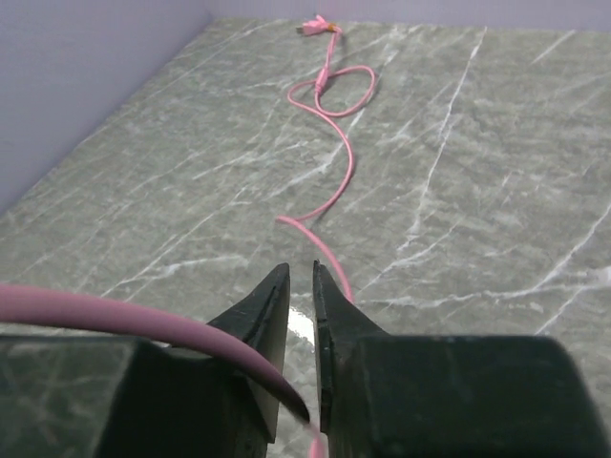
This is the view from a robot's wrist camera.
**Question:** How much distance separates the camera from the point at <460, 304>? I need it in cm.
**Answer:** about 27.8 cm

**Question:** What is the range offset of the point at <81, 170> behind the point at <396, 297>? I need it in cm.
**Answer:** about 29.0 cm

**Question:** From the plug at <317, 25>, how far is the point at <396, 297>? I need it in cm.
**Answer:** about 45.6 cm

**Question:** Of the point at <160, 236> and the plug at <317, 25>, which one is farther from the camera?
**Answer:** the plug at <317, 25>

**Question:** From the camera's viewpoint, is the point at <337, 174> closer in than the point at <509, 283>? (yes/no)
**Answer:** no

